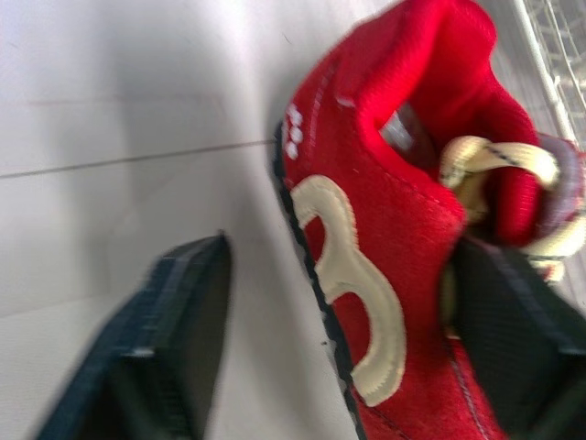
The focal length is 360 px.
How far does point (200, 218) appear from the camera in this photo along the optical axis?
0.368ft

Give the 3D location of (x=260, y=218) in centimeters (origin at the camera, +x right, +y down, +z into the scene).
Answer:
(-1.2, 0.1, 12.1)

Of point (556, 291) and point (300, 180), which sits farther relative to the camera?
point (300, 180)

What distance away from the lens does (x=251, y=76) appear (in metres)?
0.13

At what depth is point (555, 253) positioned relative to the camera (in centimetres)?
8.1

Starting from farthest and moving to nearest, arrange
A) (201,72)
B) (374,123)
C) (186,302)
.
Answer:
(201,72) → (374,123) → (186,302)

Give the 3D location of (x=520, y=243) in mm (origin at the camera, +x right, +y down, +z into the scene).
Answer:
(53, 7, 86)

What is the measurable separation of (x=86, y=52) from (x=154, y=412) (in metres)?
0.10

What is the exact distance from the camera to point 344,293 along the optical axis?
3.96 inches

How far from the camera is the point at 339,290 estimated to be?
0.10m

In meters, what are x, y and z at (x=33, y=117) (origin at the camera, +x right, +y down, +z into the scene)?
(-0.073, -0.027, 0.099)

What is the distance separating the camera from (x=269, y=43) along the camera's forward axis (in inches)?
5.48

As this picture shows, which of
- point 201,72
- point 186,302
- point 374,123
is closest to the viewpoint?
point 186,302

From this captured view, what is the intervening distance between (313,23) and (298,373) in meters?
0.13

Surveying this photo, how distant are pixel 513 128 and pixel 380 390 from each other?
0.251ft

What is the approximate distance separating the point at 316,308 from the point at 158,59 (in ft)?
0.32

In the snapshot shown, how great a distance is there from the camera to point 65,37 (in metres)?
0.11

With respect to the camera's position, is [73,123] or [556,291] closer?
[556,291]

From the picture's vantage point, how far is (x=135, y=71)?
0.376 feet

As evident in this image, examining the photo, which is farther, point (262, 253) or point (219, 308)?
point (262, 253)

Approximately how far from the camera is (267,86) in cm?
13.4

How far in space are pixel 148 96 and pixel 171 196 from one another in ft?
0.11

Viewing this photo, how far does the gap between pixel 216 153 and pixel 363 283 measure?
0.208 feet
